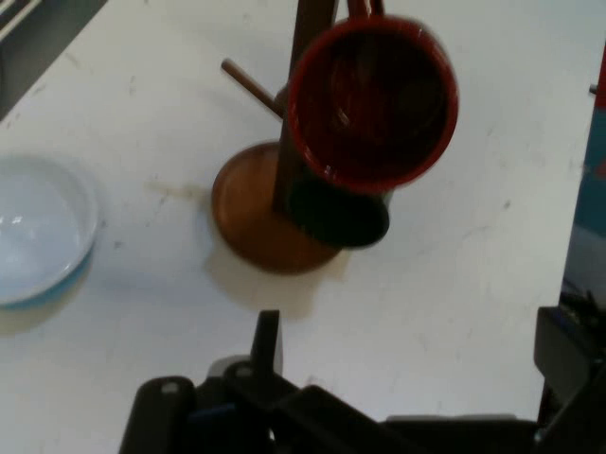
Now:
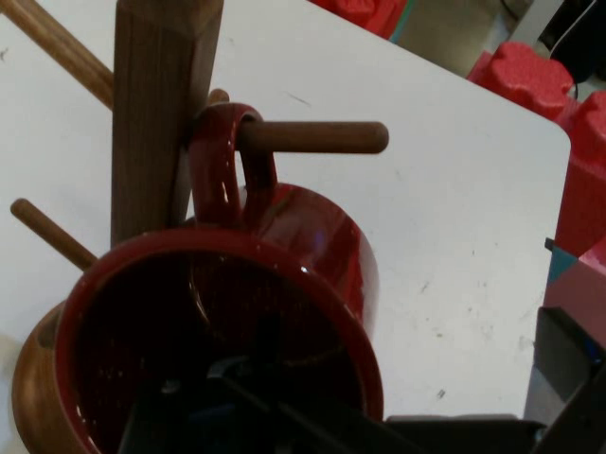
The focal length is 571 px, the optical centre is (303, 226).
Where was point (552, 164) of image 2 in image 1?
[593, 28]
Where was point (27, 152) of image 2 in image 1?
[181, 67]
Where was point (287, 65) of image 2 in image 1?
out of view
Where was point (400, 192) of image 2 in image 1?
[463, 64]
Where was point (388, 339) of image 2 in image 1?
[463, 169]
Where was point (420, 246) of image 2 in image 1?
[483, 103]
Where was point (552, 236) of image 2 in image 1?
[596, 82]
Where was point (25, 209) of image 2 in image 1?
[230, 66]
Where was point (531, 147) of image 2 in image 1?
[574, 16]
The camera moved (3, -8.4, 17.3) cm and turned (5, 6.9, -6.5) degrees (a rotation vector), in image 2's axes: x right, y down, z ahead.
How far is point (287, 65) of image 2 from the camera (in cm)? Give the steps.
In image 1: out of view, so can't triangulate
Estimated depth: about 63.4 cm
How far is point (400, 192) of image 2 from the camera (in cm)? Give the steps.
In image 1: (463, 64)
Lens distortion: small
Corrected for the turn = (463, 64) rotated by (-5, -6.9, 6.5) degrees = (402, 135)
Parallax in y = 135 - 192 = -57 px
Pixels from centre = 135 - 226 = -91 px
Depth = (focal length * move down - pixels from centre * move ahead) / parallax = (571 * (-8.4) - (-91) * 17.3) / (-57) = (-4796.4 - (-1574.3)) / (-57) = -3222.1 / (-57) = 56.5 cm
